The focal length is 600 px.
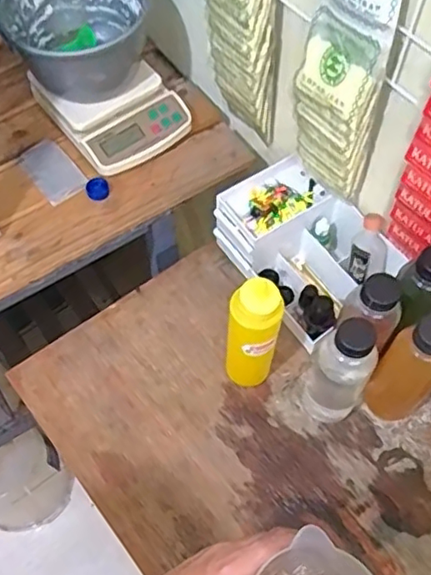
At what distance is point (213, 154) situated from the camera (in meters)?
0.880

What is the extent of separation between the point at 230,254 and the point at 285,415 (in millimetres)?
250

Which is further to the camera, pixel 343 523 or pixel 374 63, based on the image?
pixel 343 523

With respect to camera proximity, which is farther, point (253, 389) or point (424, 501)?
point (253, 389)

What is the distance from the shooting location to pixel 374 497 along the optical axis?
0.712m

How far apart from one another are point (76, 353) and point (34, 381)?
0.067 meters

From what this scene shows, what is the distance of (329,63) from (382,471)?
471mm

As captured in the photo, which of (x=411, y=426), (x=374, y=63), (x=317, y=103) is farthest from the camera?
(x=411, y=426)

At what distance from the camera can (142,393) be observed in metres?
0.782

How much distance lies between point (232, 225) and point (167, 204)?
0.099m

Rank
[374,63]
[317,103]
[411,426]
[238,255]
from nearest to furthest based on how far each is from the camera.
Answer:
[374,63] < [317,103] < [411,426] < [238,255]

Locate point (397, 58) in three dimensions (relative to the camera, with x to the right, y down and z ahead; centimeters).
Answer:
(18.1, -22.4, 64.3)

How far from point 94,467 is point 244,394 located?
21.5 cm

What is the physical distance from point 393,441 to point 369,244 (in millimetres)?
253

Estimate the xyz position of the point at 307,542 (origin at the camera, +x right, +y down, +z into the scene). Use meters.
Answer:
(0.074, 0.204, 0.457)

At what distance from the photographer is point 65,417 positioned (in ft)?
2.492

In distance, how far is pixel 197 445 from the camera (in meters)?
0.745

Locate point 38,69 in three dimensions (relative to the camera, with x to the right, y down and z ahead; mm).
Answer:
(-232, -280, 822)

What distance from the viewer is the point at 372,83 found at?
0.639 m

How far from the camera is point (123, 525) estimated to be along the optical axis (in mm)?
688

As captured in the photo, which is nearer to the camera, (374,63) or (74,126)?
(374,63)

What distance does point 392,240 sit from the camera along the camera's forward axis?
2.555 ft

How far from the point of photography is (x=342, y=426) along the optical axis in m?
0.757
